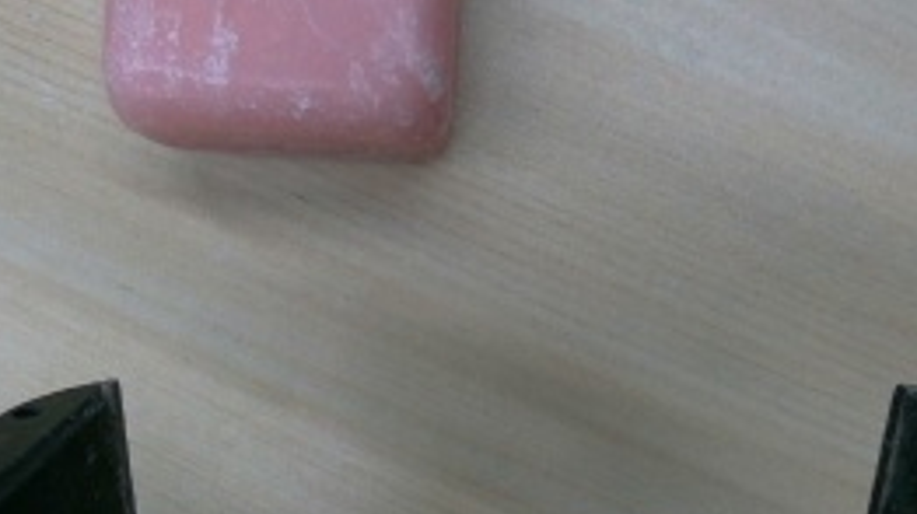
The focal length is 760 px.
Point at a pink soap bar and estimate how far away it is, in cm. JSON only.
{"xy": [281, 40], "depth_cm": 11.1}
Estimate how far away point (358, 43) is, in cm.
11.0
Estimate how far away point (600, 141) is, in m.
0.140
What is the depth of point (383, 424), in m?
0.147
